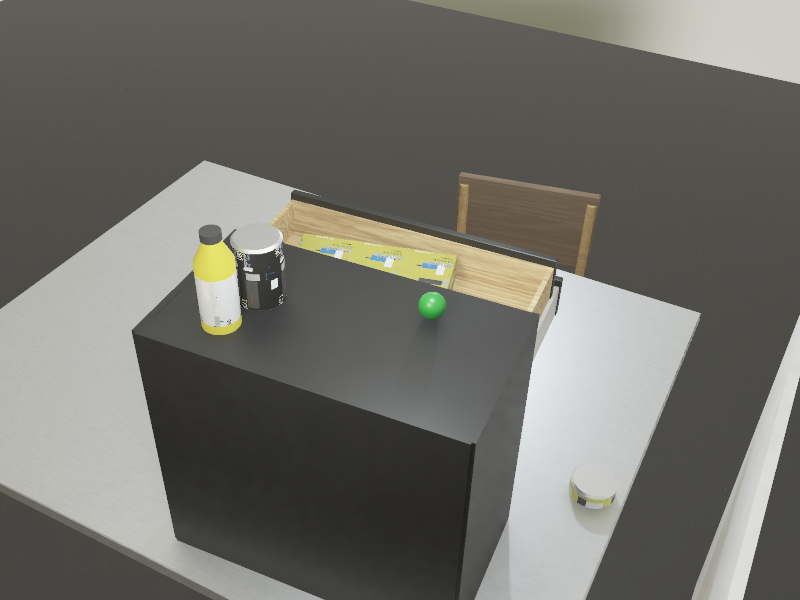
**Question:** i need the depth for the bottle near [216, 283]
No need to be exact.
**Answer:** 1.2m

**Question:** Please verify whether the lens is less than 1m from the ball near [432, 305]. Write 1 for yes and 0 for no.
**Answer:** 0

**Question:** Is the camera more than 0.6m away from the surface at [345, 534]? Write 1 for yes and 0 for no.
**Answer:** 1

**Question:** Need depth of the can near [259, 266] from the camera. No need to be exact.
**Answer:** 1.3m

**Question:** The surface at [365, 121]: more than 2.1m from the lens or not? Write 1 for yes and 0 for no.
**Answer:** 1

